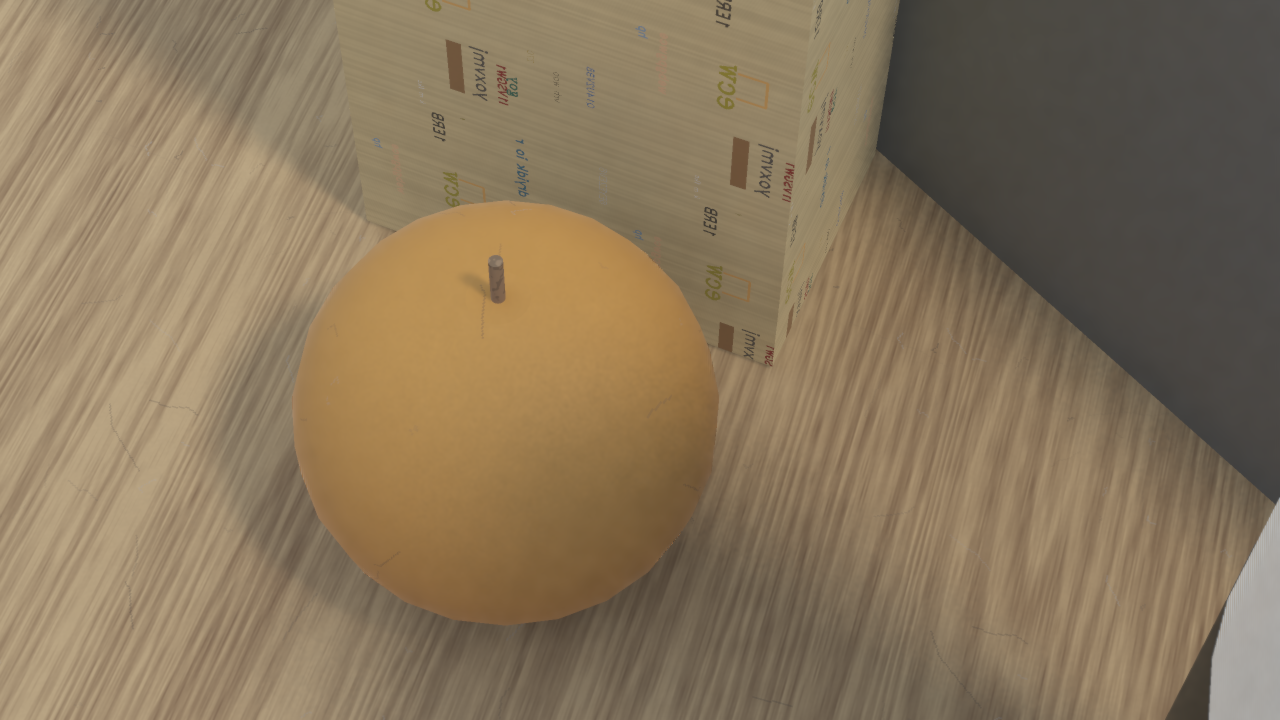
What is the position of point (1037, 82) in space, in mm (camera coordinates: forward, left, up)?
(404, -76, 53)

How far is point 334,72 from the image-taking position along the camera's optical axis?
0.476m

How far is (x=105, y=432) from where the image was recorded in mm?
421

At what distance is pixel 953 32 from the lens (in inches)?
16.44

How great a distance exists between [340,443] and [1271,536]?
0.187m

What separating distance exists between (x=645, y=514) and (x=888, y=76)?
0.131m

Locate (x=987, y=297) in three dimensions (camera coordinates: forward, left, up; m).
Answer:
(0.442, -0.073, 0.013)

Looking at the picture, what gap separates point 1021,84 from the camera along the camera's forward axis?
408 mm

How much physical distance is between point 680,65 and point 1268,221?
10.7 cm

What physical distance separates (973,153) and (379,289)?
13.8 cm

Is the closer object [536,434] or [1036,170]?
[536,434]

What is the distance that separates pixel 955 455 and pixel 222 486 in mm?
145

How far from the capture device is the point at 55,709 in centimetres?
38.8

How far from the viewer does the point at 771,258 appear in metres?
0.402

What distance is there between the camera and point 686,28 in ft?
1.185

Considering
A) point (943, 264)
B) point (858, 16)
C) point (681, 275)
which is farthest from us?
point (943, 264)

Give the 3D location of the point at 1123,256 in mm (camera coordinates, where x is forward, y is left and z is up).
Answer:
(412, -94, 20)

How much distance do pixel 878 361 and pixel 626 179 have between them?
0.069m

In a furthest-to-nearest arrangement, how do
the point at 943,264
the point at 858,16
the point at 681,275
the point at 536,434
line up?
the point at 943,264
the point at 681,275
the point at 858,16
the point at 536,434

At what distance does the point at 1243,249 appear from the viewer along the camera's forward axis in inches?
14.99

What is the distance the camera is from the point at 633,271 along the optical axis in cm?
36.7

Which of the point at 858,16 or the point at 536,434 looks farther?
the point at 858,16

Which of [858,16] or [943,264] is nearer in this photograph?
[858,16]
